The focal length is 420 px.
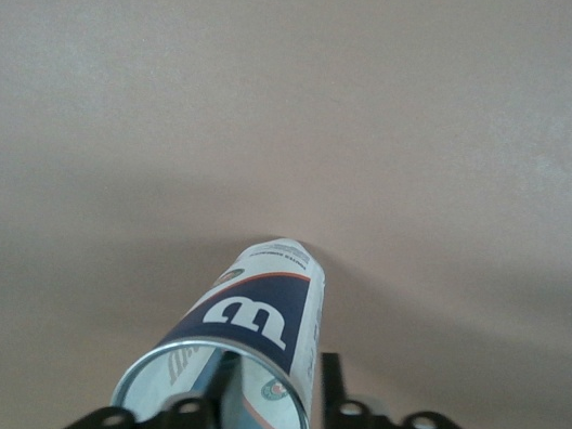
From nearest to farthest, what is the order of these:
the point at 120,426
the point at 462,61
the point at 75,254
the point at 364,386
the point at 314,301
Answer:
the point at 120,426
the point at 314,301
the point at 462,61
the point at 364,386
the point at 75,254

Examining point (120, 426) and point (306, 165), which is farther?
point (306, 165)

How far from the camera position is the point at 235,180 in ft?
1.147

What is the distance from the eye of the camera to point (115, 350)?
1.253 feet

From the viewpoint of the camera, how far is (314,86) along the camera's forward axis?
0.333 m

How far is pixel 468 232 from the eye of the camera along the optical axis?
1.071ft

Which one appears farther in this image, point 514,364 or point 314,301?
point 514,364

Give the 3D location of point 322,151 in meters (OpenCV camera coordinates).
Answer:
(0.029, -0.050, 0.337)

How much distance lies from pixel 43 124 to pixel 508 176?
1.260 ft

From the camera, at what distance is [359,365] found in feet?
1.149

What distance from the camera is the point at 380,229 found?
0.336 meters

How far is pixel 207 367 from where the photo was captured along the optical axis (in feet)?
0.580

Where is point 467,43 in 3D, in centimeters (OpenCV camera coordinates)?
(13.6, -12.8, 31.3)

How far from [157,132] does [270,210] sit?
0.113m

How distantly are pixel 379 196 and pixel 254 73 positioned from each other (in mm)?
140

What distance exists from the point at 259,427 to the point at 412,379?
0.702 ft

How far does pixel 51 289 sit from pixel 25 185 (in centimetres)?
9.5

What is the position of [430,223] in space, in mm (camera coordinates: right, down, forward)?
(116, 7, 330)

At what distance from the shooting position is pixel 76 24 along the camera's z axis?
1.165ft

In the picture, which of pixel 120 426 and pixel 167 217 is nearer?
pixel 120 426

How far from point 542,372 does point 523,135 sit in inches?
7.61

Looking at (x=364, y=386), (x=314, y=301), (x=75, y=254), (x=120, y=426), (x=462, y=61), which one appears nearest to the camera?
(x=120, y=426)

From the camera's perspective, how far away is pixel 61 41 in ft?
1.176
